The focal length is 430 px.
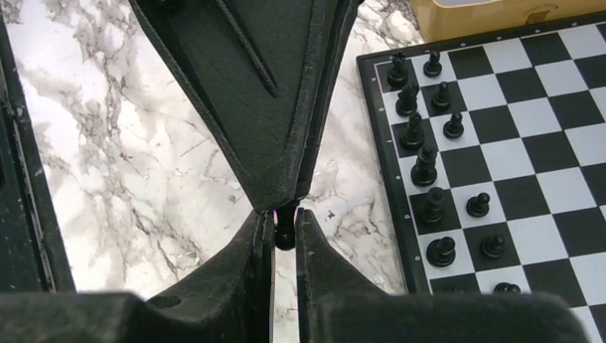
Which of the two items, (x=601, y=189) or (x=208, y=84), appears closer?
(x=208, y=84)

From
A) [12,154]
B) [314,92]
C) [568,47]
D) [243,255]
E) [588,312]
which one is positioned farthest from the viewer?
[12,154]

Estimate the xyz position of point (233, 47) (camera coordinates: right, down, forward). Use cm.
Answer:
(-2.1, -3.9, 13.3)

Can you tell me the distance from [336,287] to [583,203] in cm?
29.6

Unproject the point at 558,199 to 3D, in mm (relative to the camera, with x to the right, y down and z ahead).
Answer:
(183, 20, 308)

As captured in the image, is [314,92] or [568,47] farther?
[568,47]

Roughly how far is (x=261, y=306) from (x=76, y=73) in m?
0.447

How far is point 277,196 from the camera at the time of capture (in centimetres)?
13.4

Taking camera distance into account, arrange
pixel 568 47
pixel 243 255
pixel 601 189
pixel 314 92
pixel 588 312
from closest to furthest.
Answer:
pixel 243 255 < pixel 314 92 < pixel 588 312 < pixel 601 189 < pixel 568 47

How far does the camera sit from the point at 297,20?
12.9cm

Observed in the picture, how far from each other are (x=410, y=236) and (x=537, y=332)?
0.290 metres

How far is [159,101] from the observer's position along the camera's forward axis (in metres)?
0.420

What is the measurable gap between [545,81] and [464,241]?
0.513ft

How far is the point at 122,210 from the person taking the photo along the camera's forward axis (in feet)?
1.229

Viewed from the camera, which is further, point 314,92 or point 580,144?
point 580,144

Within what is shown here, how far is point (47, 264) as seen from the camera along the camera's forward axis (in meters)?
0.366

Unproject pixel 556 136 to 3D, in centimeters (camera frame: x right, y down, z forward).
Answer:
(19.5, -2.7, 32.9)

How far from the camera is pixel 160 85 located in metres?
0.429

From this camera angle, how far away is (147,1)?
12.9 cm

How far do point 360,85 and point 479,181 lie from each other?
0.451 feet

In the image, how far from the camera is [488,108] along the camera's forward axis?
347 mm

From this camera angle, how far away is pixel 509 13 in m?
0.364

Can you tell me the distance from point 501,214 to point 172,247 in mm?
255
